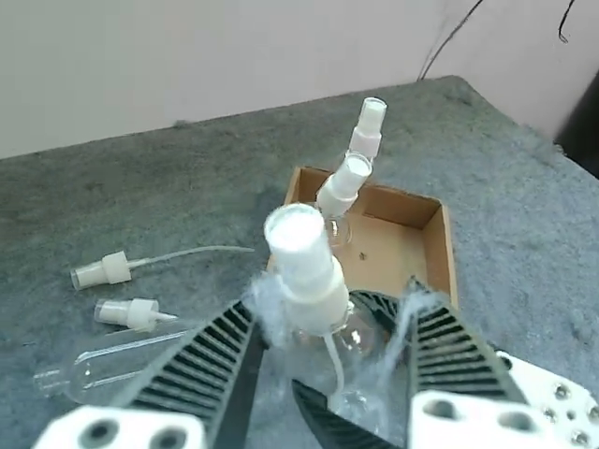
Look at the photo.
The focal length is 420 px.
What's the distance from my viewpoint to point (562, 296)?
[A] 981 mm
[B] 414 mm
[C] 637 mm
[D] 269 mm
[B]
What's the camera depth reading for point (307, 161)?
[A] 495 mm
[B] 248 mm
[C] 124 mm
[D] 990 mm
[A]
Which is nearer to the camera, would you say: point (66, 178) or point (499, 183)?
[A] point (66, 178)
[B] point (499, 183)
[A]
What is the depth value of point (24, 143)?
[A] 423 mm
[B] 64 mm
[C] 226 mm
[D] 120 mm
[A]
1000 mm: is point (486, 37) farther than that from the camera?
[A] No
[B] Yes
[A]
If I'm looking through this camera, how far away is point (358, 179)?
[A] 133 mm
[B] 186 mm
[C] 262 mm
[C]
